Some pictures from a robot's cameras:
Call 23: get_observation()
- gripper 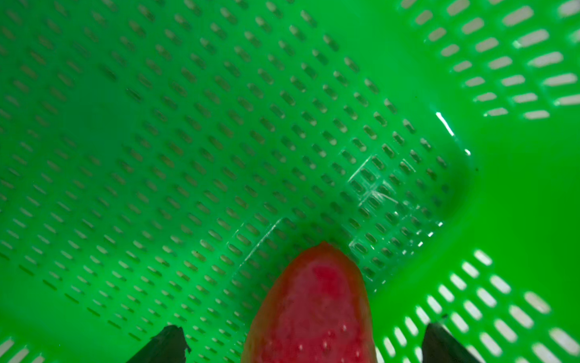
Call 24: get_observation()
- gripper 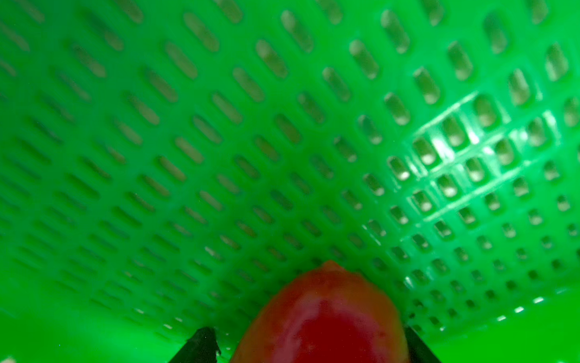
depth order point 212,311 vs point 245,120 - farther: Point 212,311
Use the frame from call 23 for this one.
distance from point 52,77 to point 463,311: 20 cm
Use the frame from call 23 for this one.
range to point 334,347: 10 cm
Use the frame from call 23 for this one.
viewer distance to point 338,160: 12 cm
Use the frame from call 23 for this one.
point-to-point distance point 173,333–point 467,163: 14 cm
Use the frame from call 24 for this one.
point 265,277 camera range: 8 cm
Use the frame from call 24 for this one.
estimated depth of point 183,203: 7 cm
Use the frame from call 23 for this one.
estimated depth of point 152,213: 13 cm
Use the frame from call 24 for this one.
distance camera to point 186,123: 6 cm
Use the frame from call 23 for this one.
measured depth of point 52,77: 11 cm
